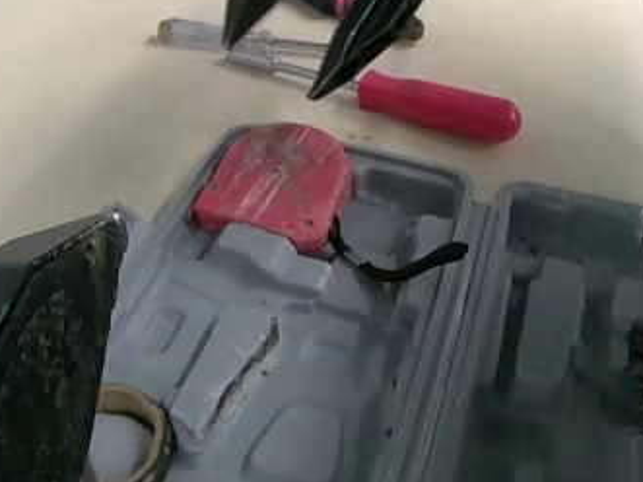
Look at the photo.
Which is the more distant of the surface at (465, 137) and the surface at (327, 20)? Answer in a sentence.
When the surface at (465, 137) and the surface at (327, 20) are compared by camera distance, the farther is the surface at (327, 20).
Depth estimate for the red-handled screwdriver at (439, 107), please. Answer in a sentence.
The red-handled screwdriver at (439, 107) appears at a camera distance of 383 millimeters.
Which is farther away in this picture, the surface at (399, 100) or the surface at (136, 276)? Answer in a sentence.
Comparing the surface at (136, 276) and the surface at (399, 100), the more distant object is the surface at (399, 100).
